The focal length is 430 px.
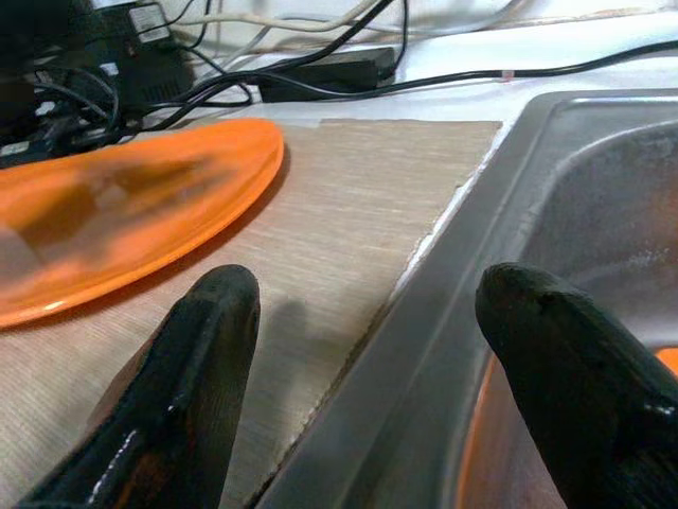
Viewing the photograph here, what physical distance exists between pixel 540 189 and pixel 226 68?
1.433ft

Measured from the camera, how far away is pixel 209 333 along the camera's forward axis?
7.1 centimetres

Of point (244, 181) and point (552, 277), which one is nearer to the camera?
point (552, 277)

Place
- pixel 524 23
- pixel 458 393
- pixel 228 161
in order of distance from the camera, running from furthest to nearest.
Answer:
pixel 524 23, pixel 228 161, pixel 458 393

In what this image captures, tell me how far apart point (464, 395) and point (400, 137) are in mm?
209

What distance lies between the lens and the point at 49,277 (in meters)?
0.194

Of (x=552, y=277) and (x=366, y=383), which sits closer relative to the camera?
(x=552, y=277)

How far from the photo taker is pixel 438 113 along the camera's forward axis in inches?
12.72

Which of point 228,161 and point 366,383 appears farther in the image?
point 228,161

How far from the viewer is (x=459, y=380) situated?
0.118 metres

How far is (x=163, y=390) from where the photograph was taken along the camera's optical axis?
60 mm

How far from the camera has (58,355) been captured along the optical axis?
0.149m

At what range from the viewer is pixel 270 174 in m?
0.241

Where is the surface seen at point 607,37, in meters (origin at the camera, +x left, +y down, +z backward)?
(-0.212, -0.164, -0.332)

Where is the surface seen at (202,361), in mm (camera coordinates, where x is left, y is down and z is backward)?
(21, 18, -66)

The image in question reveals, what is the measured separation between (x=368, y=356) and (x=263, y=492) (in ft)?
0.152

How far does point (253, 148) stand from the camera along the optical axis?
28.6cm

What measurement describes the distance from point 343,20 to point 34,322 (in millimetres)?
372

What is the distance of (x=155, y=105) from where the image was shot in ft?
1.395

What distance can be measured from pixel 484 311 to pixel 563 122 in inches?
8.55

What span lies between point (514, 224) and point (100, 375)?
169mm

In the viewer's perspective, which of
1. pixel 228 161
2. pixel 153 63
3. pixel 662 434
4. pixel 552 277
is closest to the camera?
pixel 662 434

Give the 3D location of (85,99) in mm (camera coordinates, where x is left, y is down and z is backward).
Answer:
(259, -152, -434)
